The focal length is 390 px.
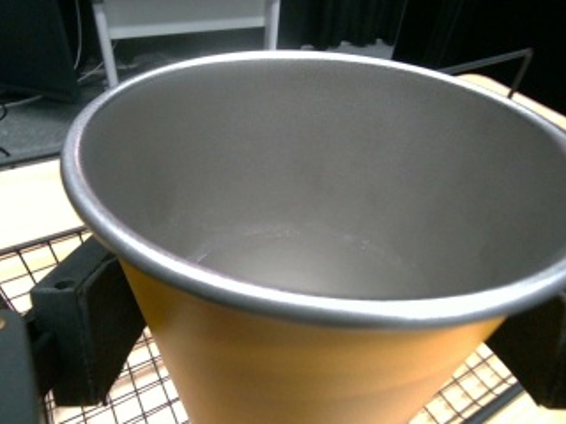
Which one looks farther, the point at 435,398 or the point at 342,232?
the point at 435,398

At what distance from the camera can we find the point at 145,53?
1.93m

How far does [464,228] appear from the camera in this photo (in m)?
0.08

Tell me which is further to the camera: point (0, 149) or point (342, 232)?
point (0, 149)

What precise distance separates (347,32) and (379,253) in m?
2.31

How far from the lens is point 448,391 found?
0.706 feet

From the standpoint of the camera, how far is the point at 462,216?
80 millimetres

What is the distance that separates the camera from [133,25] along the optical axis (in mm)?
1460

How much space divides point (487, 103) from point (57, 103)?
182.8cm

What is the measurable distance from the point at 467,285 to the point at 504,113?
0.107 feet

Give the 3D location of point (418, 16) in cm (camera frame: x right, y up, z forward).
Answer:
(43.7, 63.4, 126.2)

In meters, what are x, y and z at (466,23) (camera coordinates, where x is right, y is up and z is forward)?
(0.556, 0.575, 1.193)

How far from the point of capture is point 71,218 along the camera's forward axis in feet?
0.90

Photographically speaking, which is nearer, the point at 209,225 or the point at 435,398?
the point at 209,225

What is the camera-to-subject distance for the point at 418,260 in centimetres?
9.4

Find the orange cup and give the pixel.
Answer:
[305,352]

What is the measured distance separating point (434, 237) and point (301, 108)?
4.3cm

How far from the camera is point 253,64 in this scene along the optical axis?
84 mm
